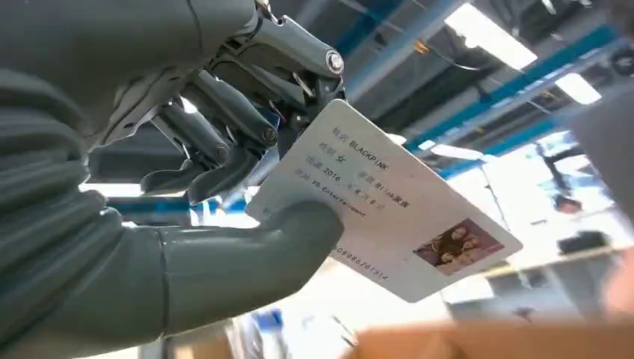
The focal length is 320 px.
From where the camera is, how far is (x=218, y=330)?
1.016 meters

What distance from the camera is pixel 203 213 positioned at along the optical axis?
4.386m

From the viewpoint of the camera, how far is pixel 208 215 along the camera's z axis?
440.9cm
